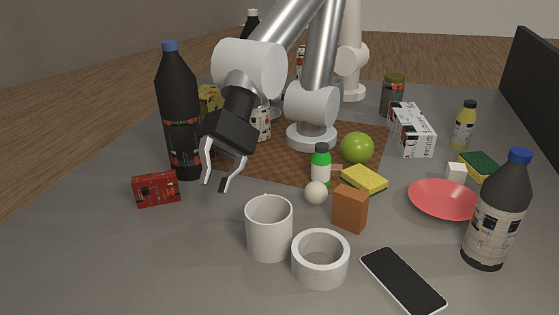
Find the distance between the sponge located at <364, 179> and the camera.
Estimated at 81.2 centimetres.
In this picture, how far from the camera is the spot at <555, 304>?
I'd estimate 55.7 centimetres.
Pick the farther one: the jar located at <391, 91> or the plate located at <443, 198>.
The jar, it's more distant.
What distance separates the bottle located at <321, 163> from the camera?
Its depth is about 79.4 centimetres.
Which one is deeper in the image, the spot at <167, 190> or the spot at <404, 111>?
The spot at <404, 111>, I'd say.
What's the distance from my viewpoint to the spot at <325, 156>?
Roughly 79.1 centimetres from the viewpoint.
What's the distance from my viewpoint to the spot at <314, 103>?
The spot at <314, 103> sits about 90.3 centimetres away.
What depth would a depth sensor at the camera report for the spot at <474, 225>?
Close to 60.1 centimetres.
